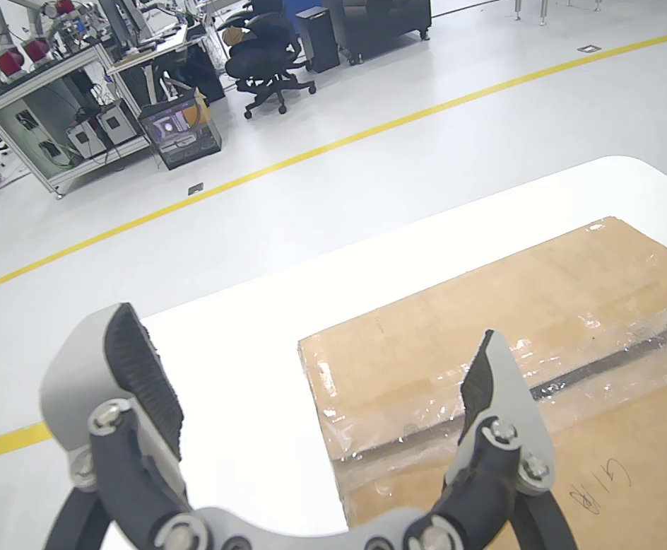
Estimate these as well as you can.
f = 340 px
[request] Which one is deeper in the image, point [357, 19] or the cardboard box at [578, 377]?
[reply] Point [357, 19] is farther.
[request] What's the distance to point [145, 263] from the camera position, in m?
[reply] I'd estimate 1.84 m.
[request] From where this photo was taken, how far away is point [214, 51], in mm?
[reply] I'd say 4059 mm.
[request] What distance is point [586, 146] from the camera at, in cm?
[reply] That's 173 cm.
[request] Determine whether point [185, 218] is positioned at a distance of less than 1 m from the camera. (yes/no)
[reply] no
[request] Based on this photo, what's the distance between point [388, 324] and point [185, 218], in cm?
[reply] roughly 207 cm
